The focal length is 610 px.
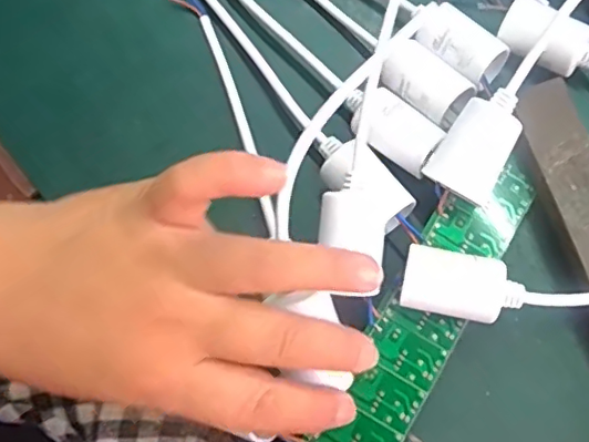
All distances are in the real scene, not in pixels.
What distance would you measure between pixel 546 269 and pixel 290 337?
142 millimetres

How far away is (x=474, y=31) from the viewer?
11.53 inches

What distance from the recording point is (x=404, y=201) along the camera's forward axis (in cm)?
28.3

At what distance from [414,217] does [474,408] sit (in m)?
0.096

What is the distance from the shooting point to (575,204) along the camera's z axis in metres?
0.267

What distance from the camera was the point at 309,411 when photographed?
0.770 feet

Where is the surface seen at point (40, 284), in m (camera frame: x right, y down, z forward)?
(-0.082, 0.020, 0.225)

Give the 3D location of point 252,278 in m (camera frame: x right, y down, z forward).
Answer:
(-0.013, 0.020, 0.219)

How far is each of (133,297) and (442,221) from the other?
14.2 cm

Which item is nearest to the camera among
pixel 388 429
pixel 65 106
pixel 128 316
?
pixel 128 316

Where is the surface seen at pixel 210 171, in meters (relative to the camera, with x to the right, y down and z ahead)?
(-0.027, -0.017, 0.216)

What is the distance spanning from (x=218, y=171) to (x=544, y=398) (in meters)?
0.184

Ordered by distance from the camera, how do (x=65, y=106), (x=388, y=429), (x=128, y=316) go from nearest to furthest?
(x=128, y=316), (x=388, y=429), (x=65, y=106)

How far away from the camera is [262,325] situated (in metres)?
0.222

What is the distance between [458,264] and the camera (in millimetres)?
261

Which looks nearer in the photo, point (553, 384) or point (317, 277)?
point (317, 277)

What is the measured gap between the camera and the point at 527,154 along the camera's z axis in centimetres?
27.6

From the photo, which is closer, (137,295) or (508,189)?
(137,295)

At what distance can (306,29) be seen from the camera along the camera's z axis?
0.346 m

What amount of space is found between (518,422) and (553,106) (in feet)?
0.491

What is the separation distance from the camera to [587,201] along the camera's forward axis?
0.267 meters

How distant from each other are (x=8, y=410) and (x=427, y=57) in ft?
0.855
